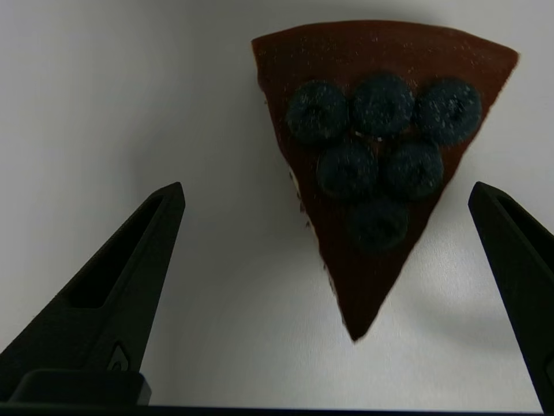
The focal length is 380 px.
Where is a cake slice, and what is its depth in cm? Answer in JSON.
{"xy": [381, 88], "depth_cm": 9.8}
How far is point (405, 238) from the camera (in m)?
0.107
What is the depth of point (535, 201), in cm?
15.2
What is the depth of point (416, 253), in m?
0.157
